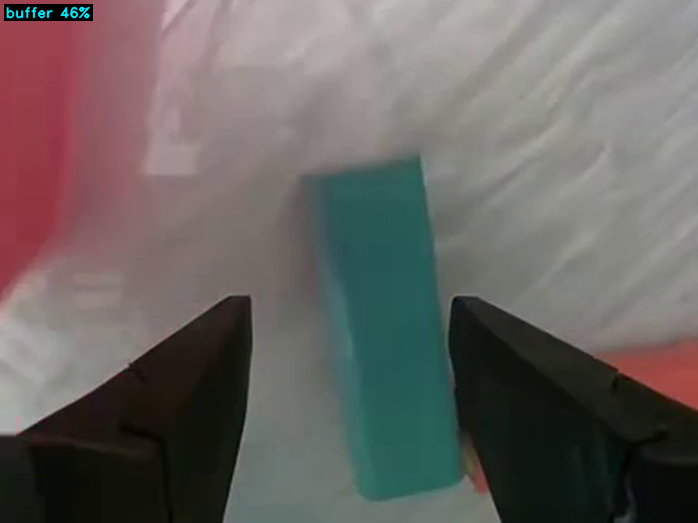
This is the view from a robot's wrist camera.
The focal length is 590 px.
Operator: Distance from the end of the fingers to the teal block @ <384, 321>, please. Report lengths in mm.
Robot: 22 mm.
